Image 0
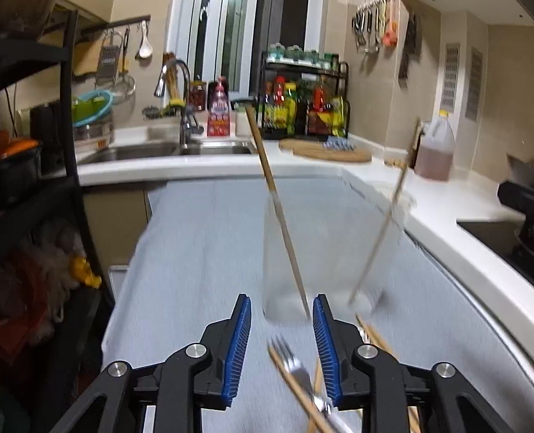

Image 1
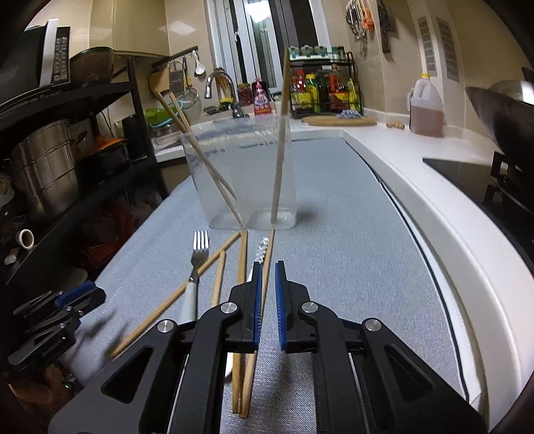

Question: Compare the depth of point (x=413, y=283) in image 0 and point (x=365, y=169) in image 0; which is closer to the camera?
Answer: point (x=413, y=283) in image 0

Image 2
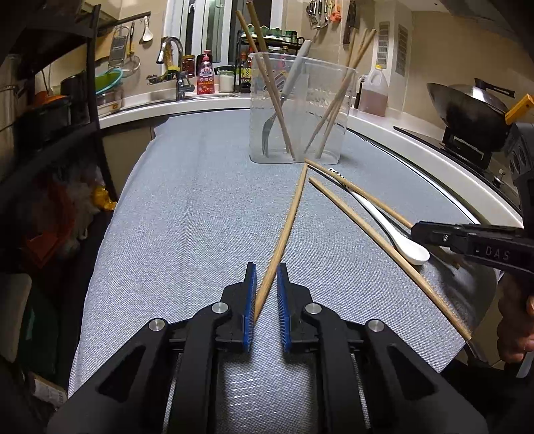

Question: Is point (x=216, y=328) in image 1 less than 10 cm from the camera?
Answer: yes

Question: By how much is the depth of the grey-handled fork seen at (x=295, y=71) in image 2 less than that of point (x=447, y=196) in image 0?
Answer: 40.8 cm

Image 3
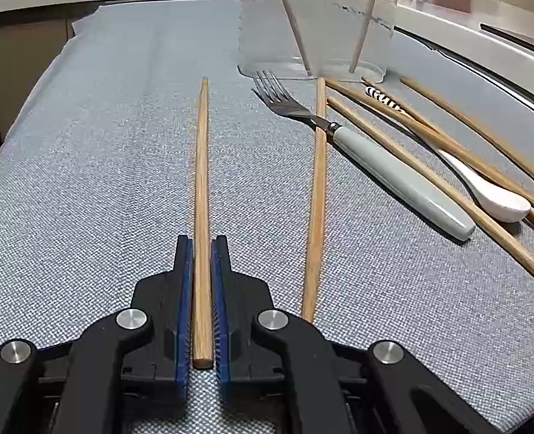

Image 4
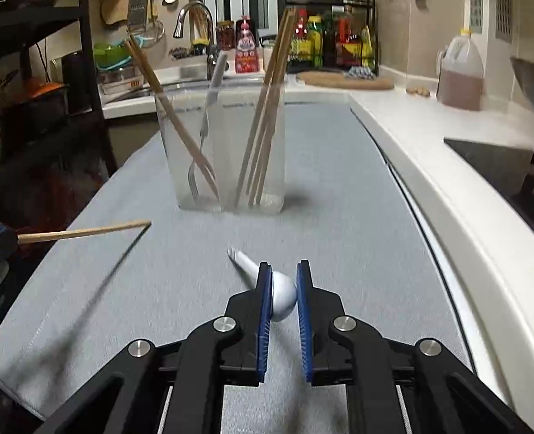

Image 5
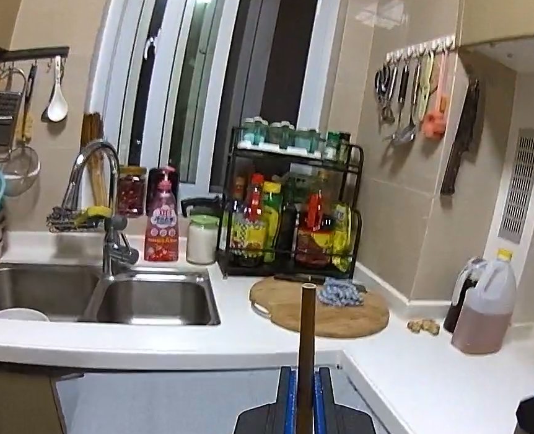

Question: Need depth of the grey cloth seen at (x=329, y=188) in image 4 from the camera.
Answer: 37.8 cm

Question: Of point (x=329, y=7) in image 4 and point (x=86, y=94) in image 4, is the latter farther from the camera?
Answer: no

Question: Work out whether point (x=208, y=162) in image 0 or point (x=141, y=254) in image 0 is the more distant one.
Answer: point (x=208, y=162) in image 0

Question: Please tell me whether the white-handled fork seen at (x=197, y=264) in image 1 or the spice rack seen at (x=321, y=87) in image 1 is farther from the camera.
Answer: the spice rack

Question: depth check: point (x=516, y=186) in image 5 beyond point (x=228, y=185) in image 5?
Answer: no

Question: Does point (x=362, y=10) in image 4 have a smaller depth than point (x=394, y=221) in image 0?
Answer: no

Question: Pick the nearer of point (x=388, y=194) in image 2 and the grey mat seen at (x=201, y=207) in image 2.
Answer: the grey mat seen at (x=201, y=207) in image 2

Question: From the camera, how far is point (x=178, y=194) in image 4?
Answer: 35.1 cm

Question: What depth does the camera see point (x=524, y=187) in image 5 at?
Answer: 79.6 cm

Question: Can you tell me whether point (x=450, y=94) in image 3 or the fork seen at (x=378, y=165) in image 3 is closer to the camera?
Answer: the fork seen at (x=378, y=165) in image 3

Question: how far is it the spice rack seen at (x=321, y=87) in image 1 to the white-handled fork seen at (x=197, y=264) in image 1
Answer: 115.5 cm

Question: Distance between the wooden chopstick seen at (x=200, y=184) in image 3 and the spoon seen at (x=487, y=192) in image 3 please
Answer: 14.8 cm

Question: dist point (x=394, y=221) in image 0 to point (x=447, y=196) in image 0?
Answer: 54.1 cm

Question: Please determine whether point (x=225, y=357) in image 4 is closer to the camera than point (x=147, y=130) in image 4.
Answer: yes

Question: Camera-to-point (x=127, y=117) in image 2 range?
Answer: 55.5 cm

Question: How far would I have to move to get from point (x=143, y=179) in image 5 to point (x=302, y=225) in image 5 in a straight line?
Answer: 51.4 cm

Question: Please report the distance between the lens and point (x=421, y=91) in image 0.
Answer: 80.1 cm

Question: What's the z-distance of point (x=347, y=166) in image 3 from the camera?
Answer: 20.0 cm

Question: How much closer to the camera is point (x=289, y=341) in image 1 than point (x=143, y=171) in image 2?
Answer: 19.3 cm

